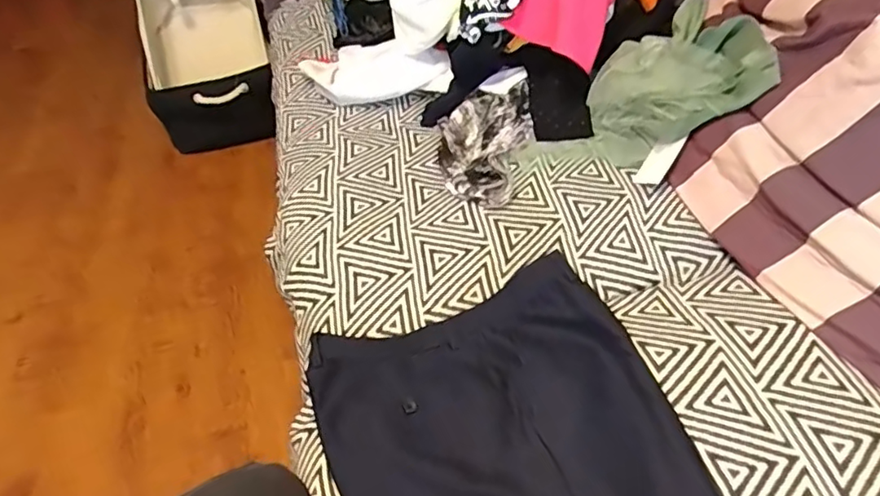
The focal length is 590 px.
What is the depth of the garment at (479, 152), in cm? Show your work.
Edges: (484, 92), (485, 207)
True size ≈ 18.8 cm
Size in pixels = √((485 − 484)² + (207 − 92)²) = 115 px
Distance = focal length × true size / size in pixels = 590 × 18.8 / 115 = 96.5 cm
